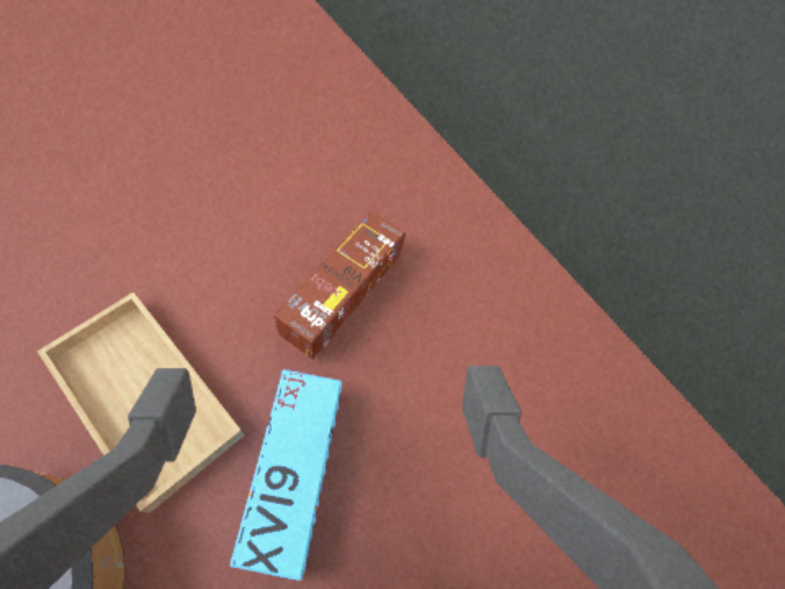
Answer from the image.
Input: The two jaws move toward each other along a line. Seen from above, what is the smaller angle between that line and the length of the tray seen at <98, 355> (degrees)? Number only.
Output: 49
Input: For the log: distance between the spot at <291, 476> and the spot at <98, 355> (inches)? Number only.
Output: 4.1
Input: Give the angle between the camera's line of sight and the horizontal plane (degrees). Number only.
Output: 60
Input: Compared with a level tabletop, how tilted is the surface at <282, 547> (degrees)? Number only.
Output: 0
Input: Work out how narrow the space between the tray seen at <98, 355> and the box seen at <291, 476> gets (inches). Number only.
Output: 0.4
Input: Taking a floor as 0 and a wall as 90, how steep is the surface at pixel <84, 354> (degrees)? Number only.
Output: 0
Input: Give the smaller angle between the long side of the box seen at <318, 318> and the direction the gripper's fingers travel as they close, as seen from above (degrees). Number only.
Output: 53
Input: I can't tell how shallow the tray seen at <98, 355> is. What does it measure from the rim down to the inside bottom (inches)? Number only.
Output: 0.3
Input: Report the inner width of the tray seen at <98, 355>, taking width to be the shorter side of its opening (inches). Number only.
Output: 1.6
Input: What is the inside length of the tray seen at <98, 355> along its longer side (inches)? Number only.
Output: 3.1
